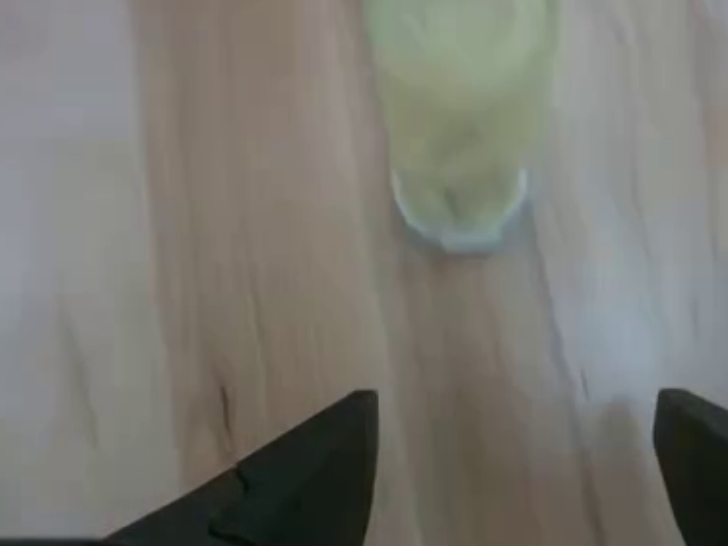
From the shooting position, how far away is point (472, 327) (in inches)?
4.89

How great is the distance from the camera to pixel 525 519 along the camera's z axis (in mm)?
115

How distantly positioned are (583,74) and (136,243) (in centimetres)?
10.0

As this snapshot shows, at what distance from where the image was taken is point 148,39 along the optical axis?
0.484 ft

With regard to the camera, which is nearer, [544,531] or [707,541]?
[707,541]

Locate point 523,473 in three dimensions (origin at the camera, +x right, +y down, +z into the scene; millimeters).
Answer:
(31, 39, 117)

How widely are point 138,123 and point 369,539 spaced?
3.87 inches

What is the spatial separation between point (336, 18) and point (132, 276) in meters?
0.070

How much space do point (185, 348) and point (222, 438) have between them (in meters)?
0.019

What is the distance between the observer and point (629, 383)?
117 mm

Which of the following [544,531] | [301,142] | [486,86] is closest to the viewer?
[486,86]

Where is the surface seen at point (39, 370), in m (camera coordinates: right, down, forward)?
(-0.064, 0.020, 0.135)

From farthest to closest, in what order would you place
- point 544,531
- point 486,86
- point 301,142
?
point 301,142 → point 544,531 → point 486,86

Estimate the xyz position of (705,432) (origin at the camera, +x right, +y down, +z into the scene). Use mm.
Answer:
(47, 22, 81)

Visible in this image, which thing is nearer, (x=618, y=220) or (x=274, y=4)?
(x=618, y=220)

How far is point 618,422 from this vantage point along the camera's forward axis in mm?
116

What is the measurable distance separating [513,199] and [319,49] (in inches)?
2.13

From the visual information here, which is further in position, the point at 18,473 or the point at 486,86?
the point at 18,473

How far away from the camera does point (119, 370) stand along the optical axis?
13.3 centimetres

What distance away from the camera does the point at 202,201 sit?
138 mm

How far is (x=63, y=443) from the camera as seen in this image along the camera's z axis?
0.131 metres

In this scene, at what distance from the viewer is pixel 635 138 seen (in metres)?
0.127

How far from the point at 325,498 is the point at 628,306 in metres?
0.075
